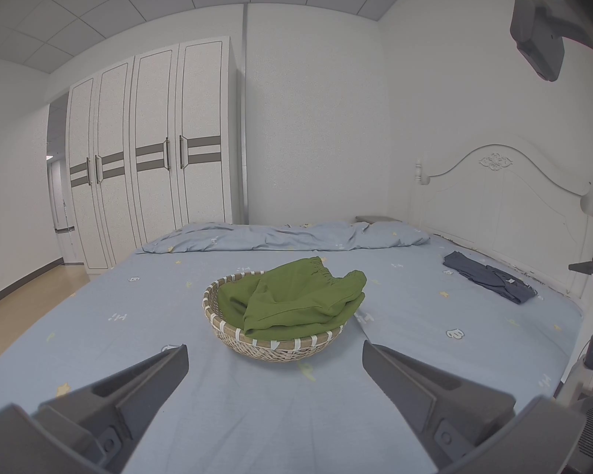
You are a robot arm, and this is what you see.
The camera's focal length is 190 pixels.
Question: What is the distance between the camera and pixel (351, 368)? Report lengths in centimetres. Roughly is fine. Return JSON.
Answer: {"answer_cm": 28}

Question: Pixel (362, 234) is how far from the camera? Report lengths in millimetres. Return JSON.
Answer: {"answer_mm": 1016}

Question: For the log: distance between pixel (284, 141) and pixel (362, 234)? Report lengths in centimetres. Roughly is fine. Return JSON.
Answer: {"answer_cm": 126}

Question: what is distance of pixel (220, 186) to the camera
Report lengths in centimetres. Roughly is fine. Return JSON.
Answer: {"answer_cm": 129}

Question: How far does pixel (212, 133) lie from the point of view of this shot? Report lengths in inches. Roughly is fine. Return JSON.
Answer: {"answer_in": 47}

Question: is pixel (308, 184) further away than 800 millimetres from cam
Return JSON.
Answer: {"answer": true}

